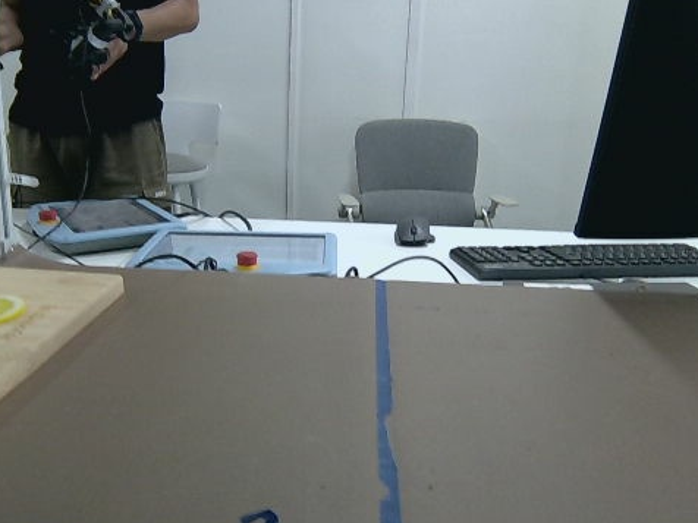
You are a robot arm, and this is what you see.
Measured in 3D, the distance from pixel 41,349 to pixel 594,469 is 36 cm.
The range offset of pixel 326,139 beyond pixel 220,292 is 191 cm.
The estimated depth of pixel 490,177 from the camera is 257 cm.
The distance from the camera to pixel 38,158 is 160 cm.
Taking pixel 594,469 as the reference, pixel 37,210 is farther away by 85 cm.
